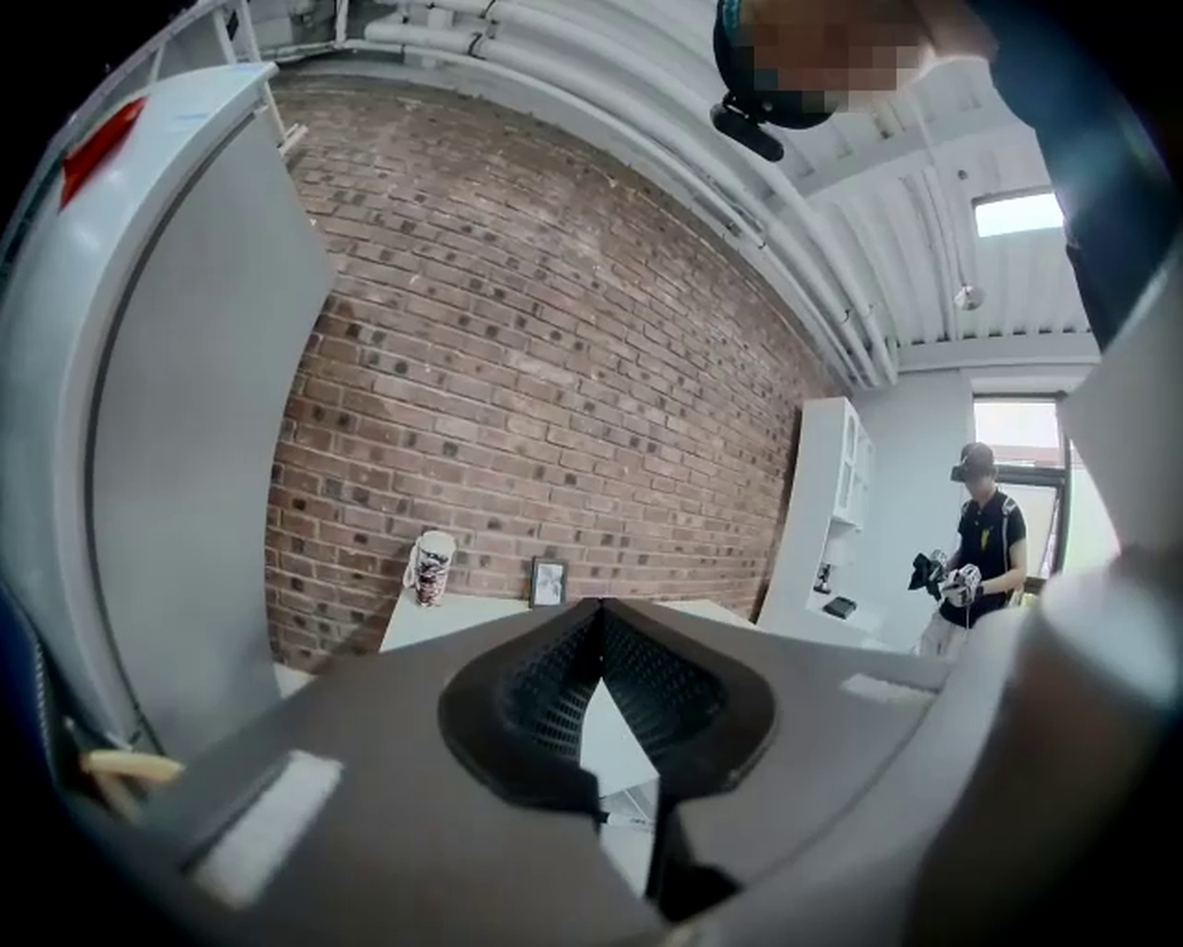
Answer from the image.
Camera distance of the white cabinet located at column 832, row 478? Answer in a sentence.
It's about 118.1 cm away.
